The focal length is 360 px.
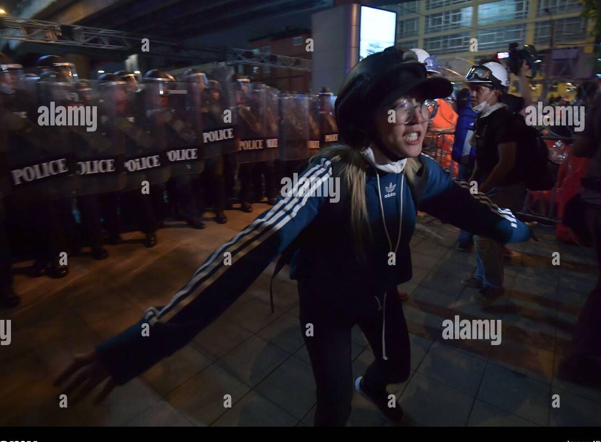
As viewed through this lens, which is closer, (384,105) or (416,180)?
(384,105)

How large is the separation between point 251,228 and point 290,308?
8.35 ft

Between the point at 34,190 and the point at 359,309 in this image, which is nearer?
the point at 359,309

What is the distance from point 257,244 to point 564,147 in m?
6.10

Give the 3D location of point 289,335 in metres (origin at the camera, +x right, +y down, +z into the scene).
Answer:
(-0.10, 1.05, 3.32)

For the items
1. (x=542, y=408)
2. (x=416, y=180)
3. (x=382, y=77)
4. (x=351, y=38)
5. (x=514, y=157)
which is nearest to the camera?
(x=382, y=77)

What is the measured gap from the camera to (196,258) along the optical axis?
5008 millimetres

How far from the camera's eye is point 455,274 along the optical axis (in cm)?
447

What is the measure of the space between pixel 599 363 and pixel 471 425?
51.1 inches

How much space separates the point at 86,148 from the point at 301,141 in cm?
412

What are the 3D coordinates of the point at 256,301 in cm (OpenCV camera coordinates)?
(-47, 87, 390)

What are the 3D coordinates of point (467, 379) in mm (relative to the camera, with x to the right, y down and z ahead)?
(1280, 1208, 2723)

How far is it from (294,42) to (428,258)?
29051mm

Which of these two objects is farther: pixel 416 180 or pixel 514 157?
pixel 514 157

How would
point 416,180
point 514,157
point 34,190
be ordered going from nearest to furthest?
point 416,180, point 514,157, point 34,190

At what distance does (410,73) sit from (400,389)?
7.21 feet

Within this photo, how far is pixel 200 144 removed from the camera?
6012 mm

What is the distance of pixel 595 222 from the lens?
7.93ft

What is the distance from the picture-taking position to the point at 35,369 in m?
2.94

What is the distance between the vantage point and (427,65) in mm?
1928

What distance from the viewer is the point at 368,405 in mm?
2505

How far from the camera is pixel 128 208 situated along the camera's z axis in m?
5.97

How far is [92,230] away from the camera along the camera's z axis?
16.4ft
